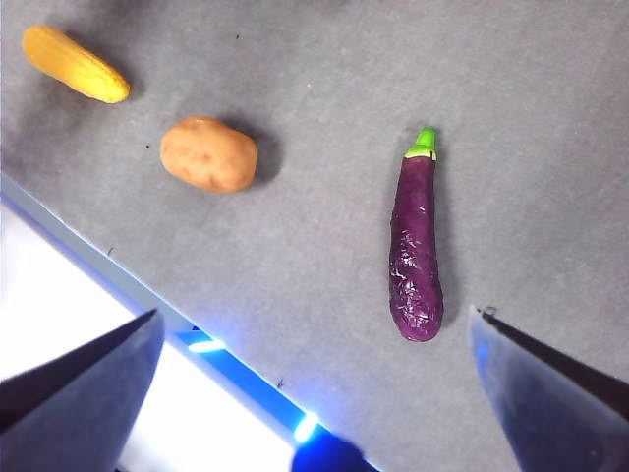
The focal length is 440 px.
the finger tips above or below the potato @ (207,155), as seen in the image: Below.
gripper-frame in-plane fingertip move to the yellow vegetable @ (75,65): 24 centimetres left, 7 centimetres up.
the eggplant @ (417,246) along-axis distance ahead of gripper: 20 centimetres.
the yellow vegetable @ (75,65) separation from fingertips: 43 centimetres.
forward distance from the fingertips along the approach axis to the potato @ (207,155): 25 centimetres.
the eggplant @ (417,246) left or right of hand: Right.
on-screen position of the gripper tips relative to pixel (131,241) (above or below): Below.
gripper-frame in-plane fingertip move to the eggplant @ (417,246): 7 centimetres right, 6 centimetres down.
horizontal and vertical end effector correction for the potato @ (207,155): 9 centimetres left, 0 centimetres up.
